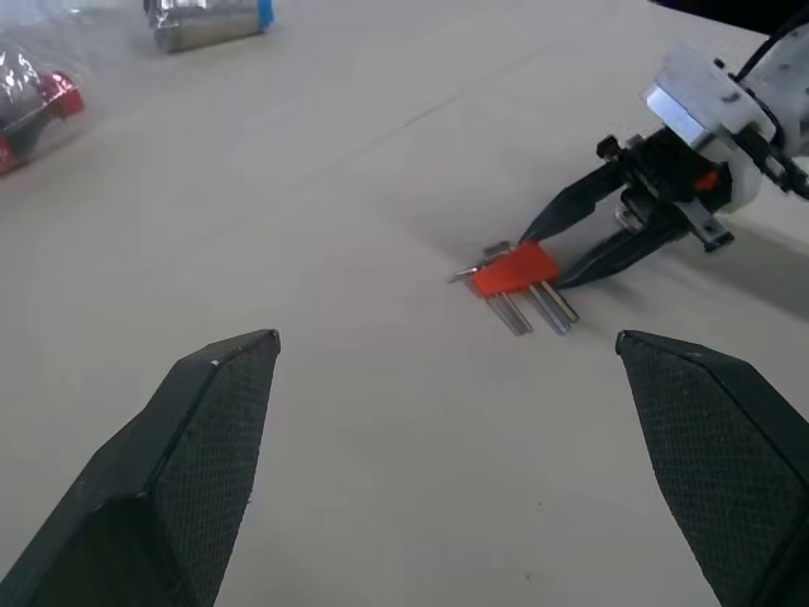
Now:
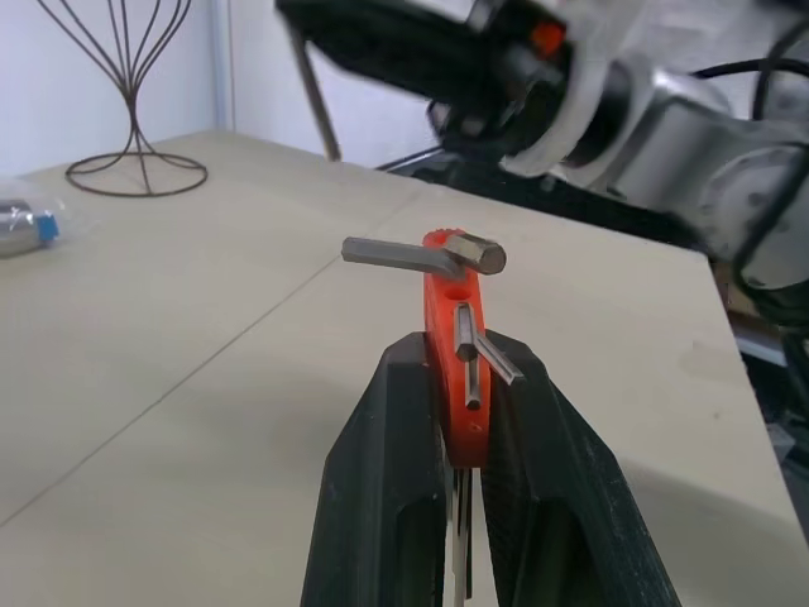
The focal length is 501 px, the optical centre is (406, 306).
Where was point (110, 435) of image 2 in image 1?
[309, 181]
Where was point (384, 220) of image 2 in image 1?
[573, 38]
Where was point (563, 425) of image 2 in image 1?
on the gripper
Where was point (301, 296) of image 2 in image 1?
[476, 98]
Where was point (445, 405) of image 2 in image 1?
on the gripper
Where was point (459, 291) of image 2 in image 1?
moved
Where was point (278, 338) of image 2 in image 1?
[451, 129]
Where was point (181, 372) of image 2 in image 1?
[365, 144]
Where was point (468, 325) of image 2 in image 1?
moved
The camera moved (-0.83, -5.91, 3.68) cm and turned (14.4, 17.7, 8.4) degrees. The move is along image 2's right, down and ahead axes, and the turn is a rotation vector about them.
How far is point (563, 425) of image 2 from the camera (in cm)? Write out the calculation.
In image 1: it moves with the camera, so can't triangulate
Depth ≈ 6.7 cm
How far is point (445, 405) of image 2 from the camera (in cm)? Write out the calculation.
In image 1: it moves with the camera, so can't triangulate
Depth ≈ 7.6 cm
